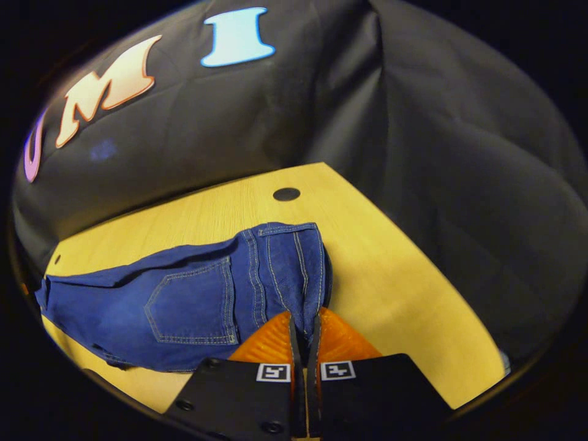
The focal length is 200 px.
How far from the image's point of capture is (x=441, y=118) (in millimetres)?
371

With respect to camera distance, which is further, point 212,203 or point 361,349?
point 212,203

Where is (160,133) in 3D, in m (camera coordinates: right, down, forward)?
(-0.344, -0.254, 0.371)

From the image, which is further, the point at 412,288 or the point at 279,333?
the point at 412,288

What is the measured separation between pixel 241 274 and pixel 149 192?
1.487ft

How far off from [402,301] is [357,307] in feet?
0.18

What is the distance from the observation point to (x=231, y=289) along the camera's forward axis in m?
0.20

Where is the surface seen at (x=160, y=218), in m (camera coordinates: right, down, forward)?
(-0.335, -0.009, 0.412)

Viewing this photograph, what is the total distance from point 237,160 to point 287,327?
0.49 meters

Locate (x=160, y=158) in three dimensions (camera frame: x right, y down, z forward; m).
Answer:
(-0.353, -0.187, 0.409)

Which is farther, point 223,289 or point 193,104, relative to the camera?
point 193,104

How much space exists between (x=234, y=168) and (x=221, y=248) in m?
0.34

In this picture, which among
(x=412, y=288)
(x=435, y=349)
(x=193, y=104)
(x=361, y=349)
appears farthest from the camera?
(x=193, y=104)

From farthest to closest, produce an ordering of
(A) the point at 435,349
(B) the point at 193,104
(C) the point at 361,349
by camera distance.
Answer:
(B) the point at 193,104 → (A) the point at 435,349 → (C) the point at 361,349

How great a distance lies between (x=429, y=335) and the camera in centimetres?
14.1

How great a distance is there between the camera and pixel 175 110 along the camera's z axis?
1.164 feet

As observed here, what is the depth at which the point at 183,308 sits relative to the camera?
171mm

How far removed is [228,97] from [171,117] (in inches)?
6.14

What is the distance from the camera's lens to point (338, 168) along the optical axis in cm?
62.2

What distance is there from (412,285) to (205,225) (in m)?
0.38

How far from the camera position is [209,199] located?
1.485 ft

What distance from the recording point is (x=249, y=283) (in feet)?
0.64

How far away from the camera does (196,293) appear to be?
192mm
